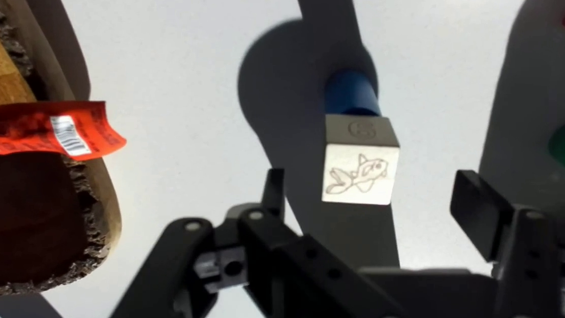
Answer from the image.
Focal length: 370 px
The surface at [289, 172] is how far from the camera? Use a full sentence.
From the lens, the surface at [289, 172] is about 26.5cm away.

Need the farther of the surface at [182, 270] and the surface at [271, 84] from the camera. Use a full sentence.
Seen from the camera, of the surface at [182, 270] and the surface at [271, 84] the further one is the surface at [271, 84].

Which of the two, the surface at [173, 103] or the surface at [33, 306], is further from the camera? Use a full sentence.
Out of the surface at [173, 103] and the surface at [33, 306], the one further from the camera is the surface at [33, 306].

